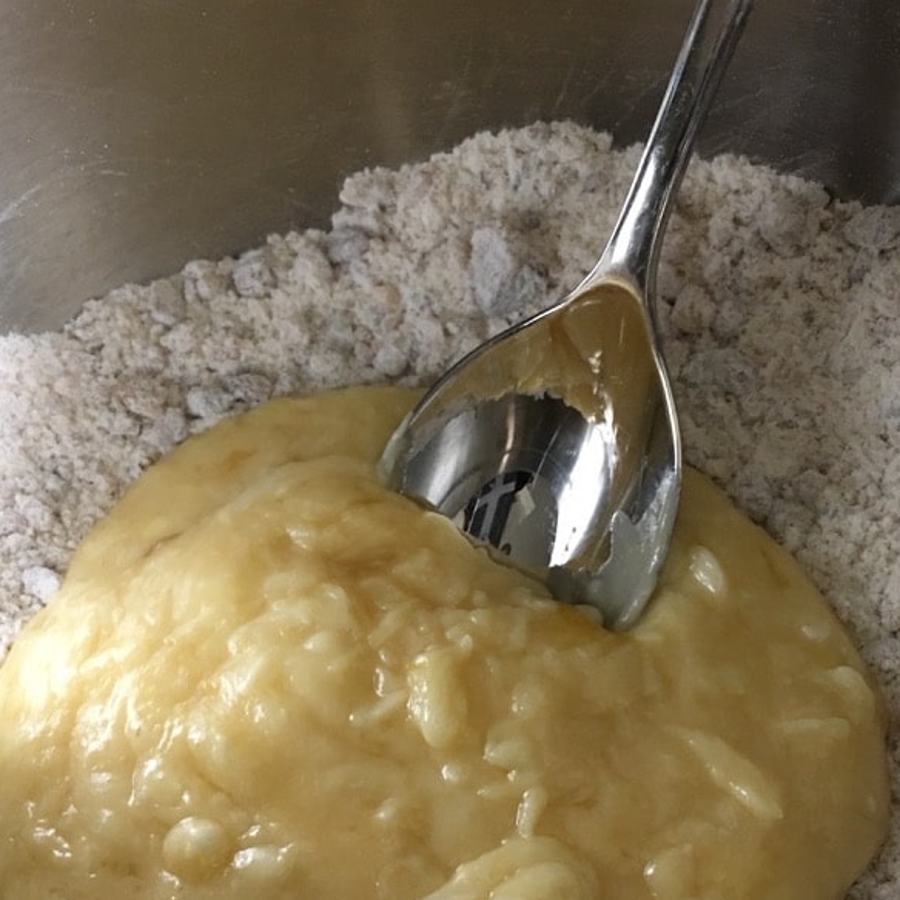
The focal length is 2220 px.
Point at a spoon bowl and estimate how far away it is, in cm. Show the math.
Pixel: (560, 449)
Opposite edges: (535, 315), (612, 626)
Size in pixels = √((612 − 535)² + (626 − 315)²) = 320 px
Physical size ≈ 4.7 cm
Depth = focal length × physical size ÷ size in pixels = 2220 × 4.7 ÷ 320 = 32.6 cm
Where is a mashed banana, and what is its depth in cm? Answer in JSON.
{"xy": [389, 879], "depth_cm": 28.9}
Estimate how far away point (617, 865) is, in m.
0.294
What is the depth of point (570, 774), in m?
0.296
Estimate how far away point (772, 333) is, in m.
0.344
